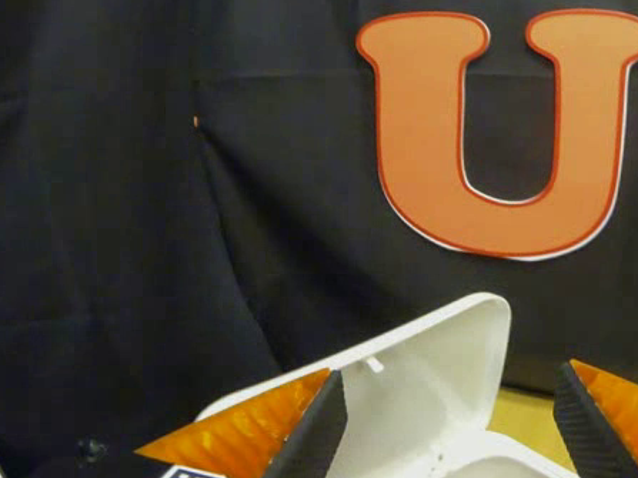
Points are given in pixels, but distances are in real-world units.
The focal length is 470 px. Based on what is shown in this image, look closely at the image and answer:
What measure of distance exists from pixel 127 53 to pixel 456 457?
629mm

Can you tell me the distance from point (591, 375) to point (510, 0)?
0.388 m

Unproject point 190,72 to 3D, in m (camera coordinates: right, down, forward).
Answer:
(-0.196, -0.254, 0.593)

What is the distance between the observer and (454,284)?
0.493 metres

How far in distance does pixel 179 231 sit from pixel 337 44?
0.373 metres

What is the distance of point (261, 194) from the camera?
60.8cm

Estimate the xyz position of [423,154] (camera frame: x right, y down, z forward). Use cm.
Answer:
(10.6, -9.9, 45.4)

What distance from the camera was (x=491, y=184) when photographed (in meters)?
0.421

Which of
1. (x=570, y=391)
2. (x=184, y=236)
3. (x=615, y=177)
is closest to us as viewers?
(x=570, y=391)

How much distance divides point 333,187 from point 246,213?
0.550ft

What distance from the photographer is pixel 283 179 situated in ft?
1.872

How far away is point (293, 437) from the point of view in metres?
0.111

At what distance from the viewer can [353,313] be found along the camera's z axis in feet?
2.061

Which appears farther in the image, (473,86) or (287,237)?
(287,237)

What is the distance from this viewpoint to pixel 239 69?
1.803 ft

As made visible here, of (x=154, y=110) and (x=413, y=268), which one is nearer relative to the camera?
(x=413, y=268)

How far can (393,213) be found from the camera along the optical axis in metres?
0.504

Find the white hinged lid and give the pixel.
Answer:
(427, 378)
